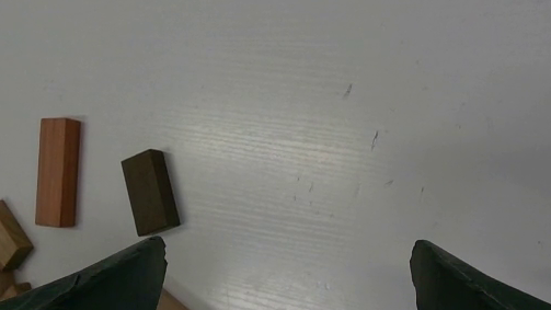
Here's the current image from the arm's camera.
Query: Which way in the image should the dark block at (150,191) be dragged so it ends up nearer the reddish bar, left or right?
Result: left
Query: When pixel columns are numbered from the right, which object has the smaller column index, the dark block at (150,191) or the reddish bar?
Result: the dark block
